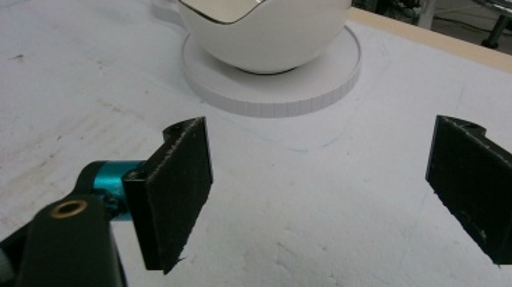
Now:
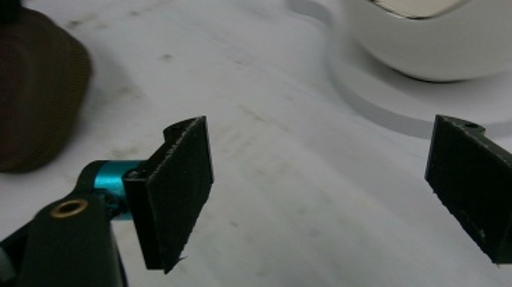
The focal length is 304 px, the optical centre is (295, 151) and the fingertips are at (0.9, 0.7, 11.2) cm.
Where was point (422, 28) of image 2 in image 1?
[232, 31]
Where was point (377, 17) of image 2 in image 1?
[201, 22]
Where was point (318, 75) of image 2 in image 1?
[174, 73]
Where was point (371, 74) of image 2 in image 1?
[216, 70]
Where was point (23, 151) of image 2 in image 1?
out of view
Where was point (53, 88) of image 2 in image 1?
out of view
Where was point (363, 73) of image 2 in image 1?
[209, 69]
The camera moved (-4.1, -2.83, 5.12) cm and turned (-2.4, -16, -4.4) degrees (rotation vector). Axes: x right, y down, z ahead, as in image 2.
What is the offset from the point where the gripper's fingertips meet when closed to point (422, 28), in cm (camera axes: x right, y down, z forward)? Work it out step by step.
In image 1: (232, 31)
Lens distortion: small
With the camera's turn undone = (232, 31) rotated by (2.4, 16, 4.4) degrees = (327, 17)
Shift in x = 327 - 422 = -95 px
Pixels from centre = 327 - 295 = 32 px
Depth = (focal length · move right - pixels from centre · move ahead) / shift = (304 · (-4.1) - 32 · 5.12) / (-95) = (-1246.4 - 163.84) / (-95) = -1410.24 / (-95) = 14.8 cm
Right of the camera = (x - centre x) · depth / focal length = (422 - 295) · 14.8 / 304 = 6.2 cm
Down from the camera = (y - centre y) · depth / focal length = (28 - 151) · 14.8 / 304 = -6.0 cm
Offset = (right, down, depth) - fingertips = (6.2, -6.0, 14.8) - (0.9, 0.7, 11.2) = (5.3, -6.7, 3.6) cm
If I closed now, would that point be between the fingertips? no
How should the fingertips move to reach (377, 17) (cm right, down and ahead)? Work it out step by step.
In image 1: (201, 22)
Lens distortion: small
With the camera's turn undone = (201, 22) rotated by (2.4, 16, 4.4) degrees = (298, 9)
Shift in x = 298 - 377 = -79 px
Pixels from centre = 298 - 295 = 3 px
Depth = (focal length · move right - pixels from centre · move ahead) / shift = (304 · (-4.1) - 3 · 5.12) / (-79) = (-1246.4 - 15.36) / (-79) = -1261.76 / (-79) = 16.0 cm
Right of the camera = (x - centre x) · depth / focal length = (377 - 295) · 16.0 / 304 = 4.3 cm
Down from the camera = (y - centre y) · depth / focal length = (17 - 151) · 16.0 / 304 = -7.1 cm
Offset = (right, down, depth) - fingertips = (4.3, -7.1, 16.0) - (0.9, 0.7, 11.2) = (3.4, -7.8, 4.8) cm
If I closed now, would that point be between the fingertips? no
